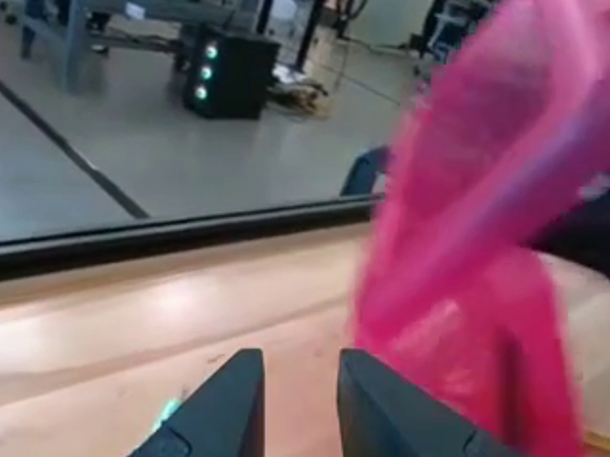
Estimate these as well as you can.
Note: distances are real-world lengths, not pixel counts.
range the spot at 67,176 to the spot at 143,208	33.4 centimeters
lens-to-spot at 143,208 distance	240.2 centimeters
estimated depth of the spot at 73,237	38.6 centimeters
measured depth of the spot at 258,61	383.8 centimeters
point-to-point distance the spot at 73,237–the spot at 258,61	360.1 centimeters
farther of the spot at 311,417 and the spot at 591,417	the spot at 591,417
